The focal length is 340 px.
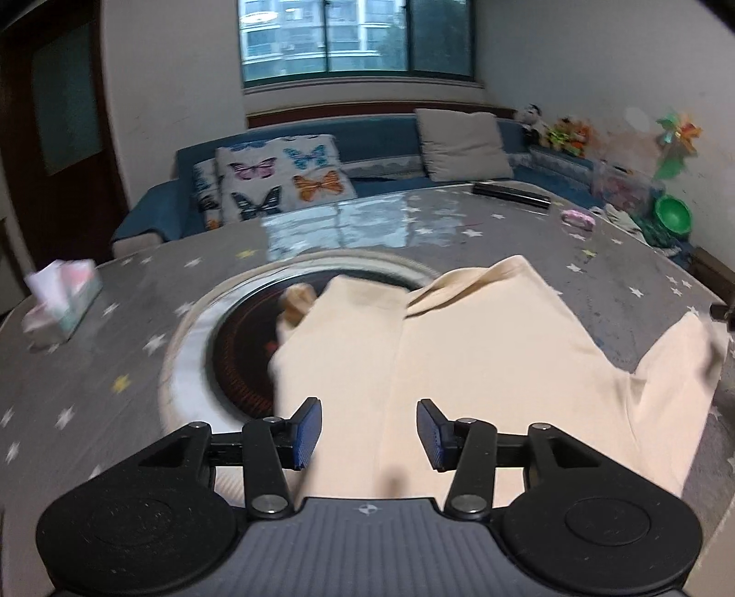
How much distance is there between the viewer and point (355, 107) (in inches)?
74.10

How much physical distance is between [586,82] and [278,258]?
2.409 meters

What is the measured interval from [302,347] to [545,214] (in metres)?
0.514

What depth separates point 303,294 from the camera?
332 millimetres

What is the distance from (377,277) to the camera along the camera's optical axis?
1.274 feet

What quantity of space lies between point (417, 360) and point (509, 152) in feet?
7.569

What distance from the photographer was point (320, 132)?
159.0cm

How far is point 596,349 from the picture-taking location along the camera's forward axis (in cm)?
26.7

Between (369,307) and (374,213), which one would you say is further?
(374,213)

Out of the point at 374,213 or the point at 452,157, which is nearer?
the point at 374,213

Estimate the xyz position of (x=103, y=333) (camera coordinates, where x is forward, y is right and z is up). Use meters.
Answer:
(0.319, -0.321, -0.012)

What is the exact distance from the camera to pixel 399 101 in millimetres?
2042

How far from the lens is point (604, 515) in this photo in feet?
0.150

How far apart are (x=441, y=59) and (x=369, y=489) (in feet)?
10.613

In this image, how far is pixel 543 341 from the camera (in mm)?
278

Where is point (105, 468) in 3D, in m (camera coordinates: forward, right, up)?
(0.190, -0.207, -0.113)

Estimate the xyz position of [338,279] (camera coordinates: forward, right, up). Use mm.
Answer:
(364, -33, 47)

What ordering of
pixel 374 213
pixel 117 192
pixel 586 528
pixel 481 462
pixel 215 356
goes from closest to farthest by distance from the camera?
pixel 586 528 → pixel 481 462 → pixel 215 356 → pixel 374 213 → pixel 117 192

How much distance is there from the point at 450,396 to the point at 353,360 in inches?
3.26

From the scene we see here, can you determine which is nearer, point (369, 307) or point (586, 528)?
point (586, 528)

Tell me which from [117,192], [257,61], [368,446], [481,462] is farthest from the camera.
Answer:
[257,61]

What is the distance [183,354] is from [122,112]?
6.227 ft

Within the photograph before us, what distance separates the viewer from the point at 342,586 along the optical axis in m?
0.039
